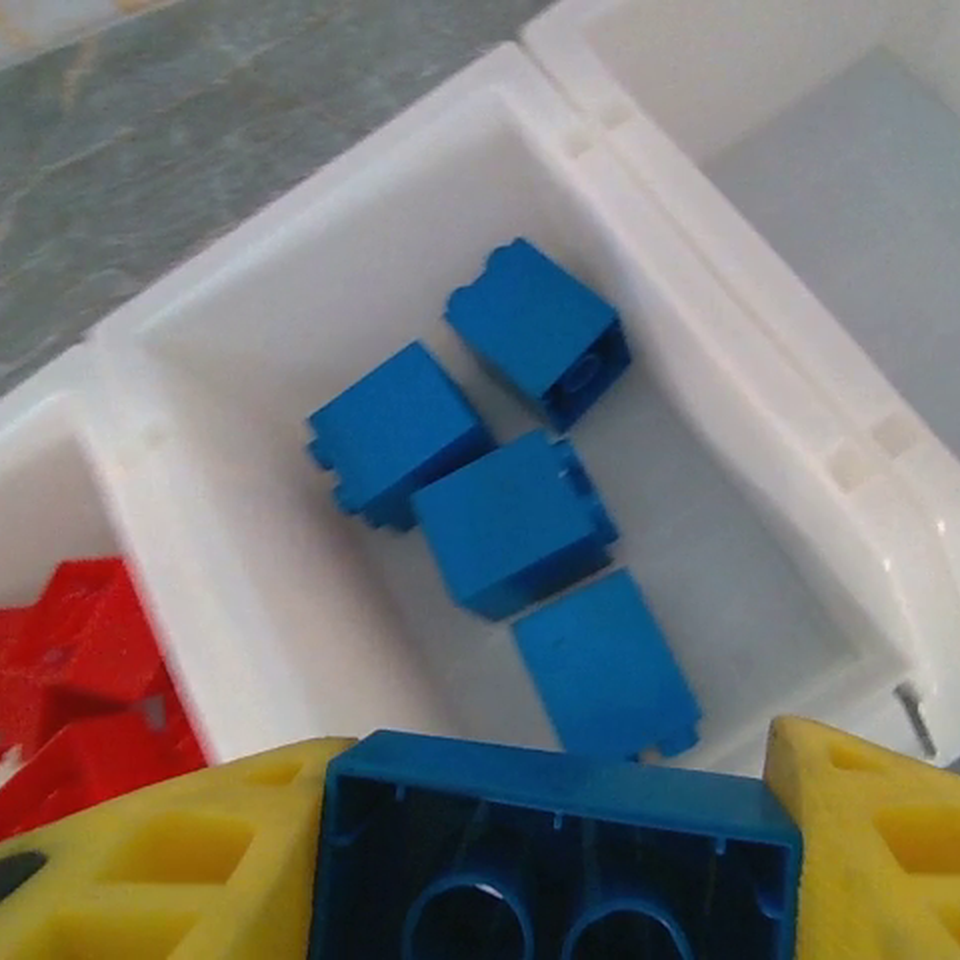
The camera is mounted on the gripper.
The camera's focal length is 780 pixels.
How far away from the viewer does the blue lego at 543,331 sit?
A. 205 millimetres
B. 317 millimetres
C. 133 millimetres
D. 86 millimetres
A
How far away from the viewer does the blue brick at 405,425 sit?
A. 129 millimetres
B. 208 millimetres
B
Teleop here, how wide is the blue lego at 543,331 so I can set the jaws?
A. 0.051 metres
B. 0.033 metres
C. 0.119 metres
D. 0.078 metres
B
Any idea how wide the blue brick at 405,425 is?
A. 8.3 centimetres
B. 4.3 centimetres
B
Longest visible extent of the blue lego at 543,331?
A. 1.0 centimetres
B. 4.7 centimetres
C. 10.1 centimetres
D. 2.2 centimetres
B
